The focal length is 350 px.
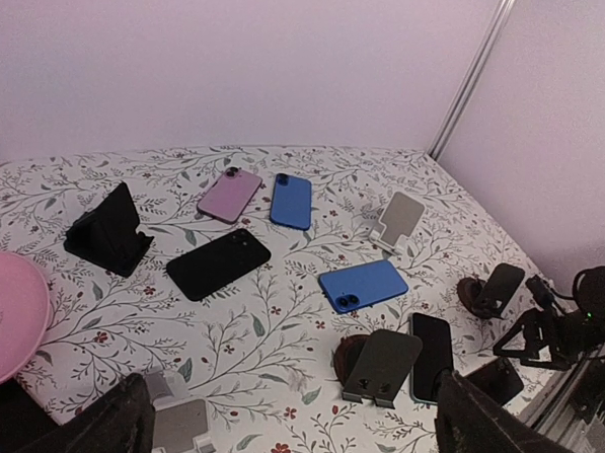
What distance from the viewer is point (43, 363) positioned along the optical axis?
288 mm

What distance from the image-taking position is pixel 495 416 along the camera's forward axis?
0.216 feet

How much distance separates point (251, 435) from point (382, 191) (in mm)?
578

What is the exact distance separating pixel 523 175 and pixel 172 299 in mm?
870

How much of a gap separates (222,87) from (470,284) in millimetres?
599

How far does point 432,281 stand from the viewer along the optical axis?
58.0 cm

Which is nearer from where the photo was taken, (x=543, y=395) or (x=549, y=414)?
(x=549, y=414)

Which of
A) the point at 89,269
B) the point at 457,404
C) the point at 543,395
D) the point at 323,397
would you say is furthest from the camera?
the point at 543,395

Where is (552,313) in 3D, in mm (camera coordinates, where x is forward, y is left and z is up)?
(367, -333, -116)

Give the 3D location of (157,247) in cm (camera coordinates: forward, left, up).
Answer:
(46.2, 20.6, -3.1)

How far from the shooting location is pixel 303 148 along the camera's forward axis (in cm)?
79.3

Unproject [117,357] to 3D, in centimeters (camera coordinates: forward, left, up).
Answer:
(33.0, 20.7, -14.7)

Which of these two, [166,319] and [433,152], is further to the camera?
[433,152]

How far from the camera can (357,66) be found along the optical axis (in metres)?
0.708

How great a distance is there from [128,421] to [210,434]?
0.283 metres

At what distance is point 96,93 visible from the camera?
498 millimetres

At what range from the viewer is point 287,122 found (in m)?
0.737

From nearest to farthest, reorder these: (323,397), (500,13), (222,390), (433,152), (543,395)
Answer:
(222,390) < (323,397) < (543,395) < (500,13) < (433,152)

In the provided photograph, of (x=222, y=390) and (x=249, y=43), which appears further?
(x=249, y=43)

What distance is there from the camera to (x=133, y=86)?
1.726 ft

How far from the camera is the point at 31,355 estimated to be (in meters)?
0.269

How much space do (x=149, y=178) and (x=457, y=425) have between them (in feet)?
1.942

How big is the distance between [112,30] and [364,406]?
0.659m
